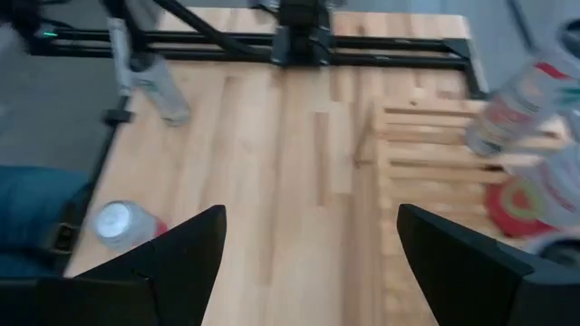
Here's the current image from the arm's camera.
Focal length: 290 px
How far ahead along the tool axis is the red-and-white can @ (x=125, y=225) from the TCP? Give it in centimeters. 23.7 cm more.
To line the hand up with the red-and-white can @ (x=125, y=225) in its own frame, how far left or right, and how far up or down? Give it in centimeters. You'd move 22.6 cm left and 15.6 cm down.
